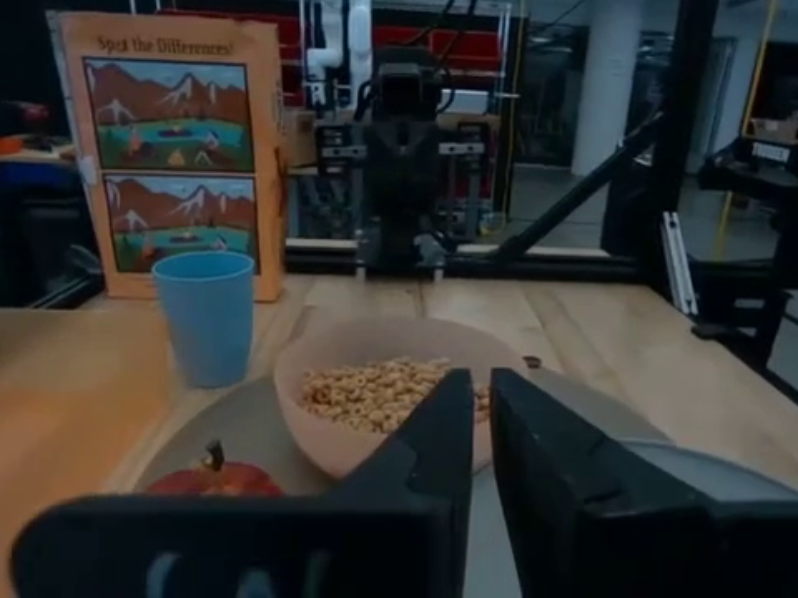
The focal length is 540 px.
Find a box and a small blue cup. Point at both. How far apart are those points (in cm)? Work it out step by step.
Box: at (173, 90), depth ≈ 55.9 cm
Small blue cup: at (221, 326), depth ≈ 43.2 cm
Difference across the image ≈ 26.3 cm
Depth difference = 55.9 - 43.2 = 12.7 cm
Distance = √(difference across the image² + depth difference²) = √(26.3² + 12.7²) = 29.2 cm
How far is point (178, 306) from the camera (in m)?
0.416
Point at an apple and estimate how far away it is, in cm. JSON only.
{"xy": [221, 479], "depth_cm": 23.3}
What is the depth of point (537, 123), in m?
5.186
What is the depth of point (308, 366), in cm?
40.0
